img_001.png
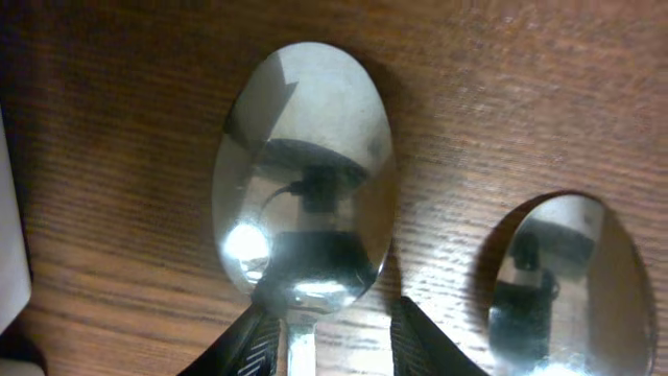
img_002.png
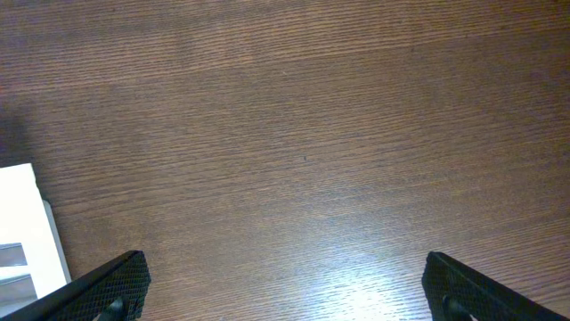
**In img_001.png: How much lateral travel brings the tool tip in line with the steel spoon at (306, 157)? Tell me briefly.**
Roughly 5 mm to the left.

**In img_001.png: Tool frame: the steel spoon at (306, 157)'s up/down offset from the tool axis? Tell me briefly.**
Nudge it 45 mm up.

